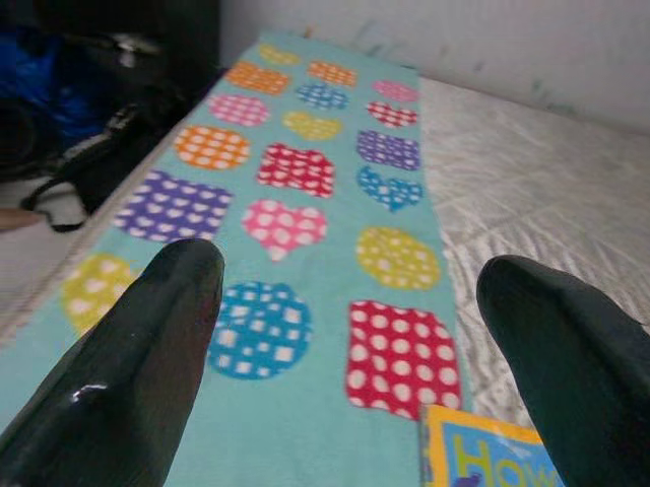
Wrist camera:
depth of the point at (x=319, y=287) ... 54.5 cm
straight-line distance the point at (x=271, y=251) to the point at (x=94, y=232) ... 23.0 cm
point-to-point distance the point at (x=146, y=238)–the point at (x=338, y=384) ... 31.3 cm
